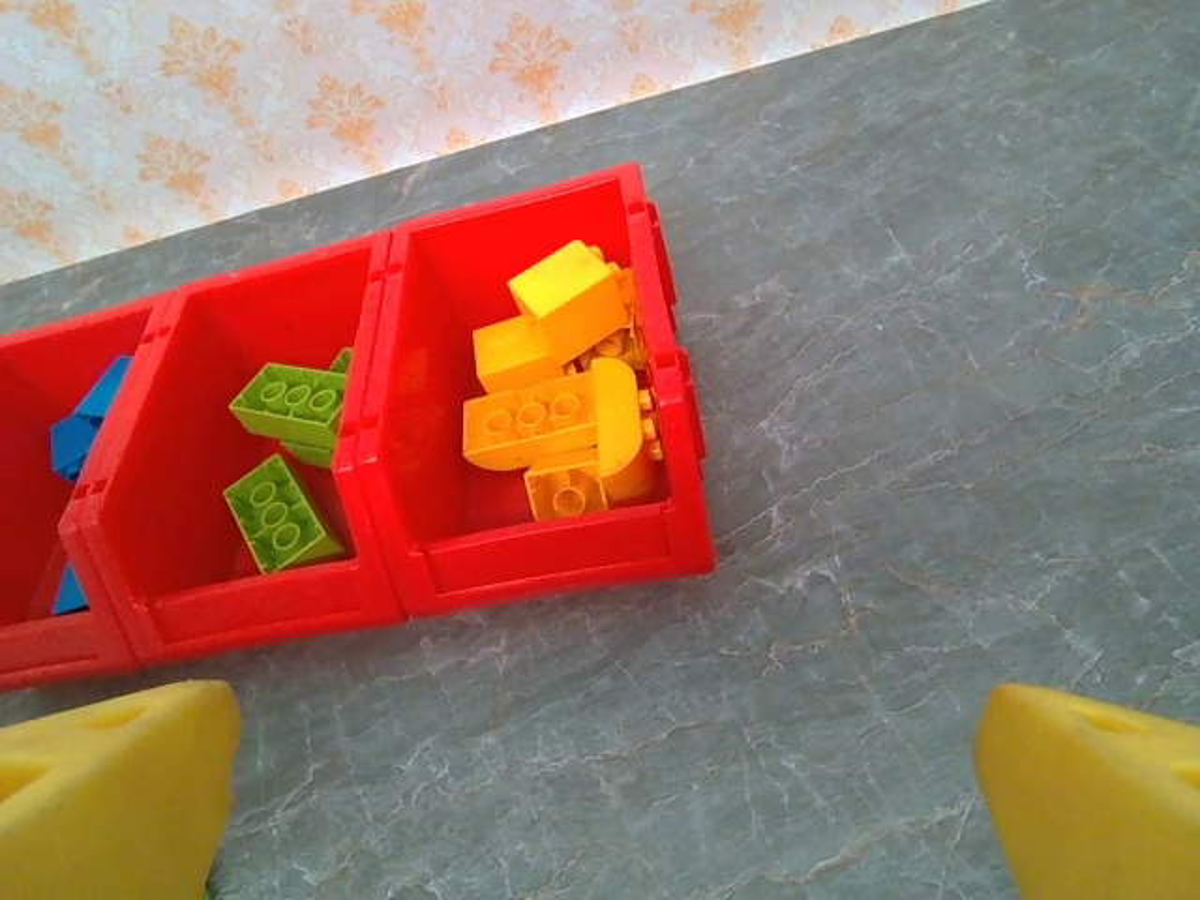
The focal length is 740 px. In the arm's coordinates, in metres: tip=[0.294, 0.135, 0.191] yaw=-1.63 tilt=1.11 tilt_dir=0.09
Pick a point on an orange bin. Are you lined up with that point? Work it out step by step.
Orange bin: pixel (563, 546)
Spot straight below the gripper: (769, 873)
Error right in the image ≈ -0.057 m
Error up in the image ≈ 0.102 m
Image right, in the arm's axes = (cos(yaw), sin(yaw)) = (cos(-1.63), sin(-1.63)) = (-0.059, -0.998)
Image up, in the arm's axes = (-sin(yaw), cos(yaw)) = (0.998, -0.059)
Move = error right · image right + error up · image up = -0.057 · (-0.059, -0.998) + 0.102 · (0.998, -0.059) = (0.105, 0.051) m
New position = tip + move = (0.294, 0.135) + (0.105, 0.051) = (0.399, 0.186) m
Distance to move = √(0.105² + 0.051²) = 0.117 m
Lined up (within 0.02 m)? 0.117 ≥ 0.02, so no
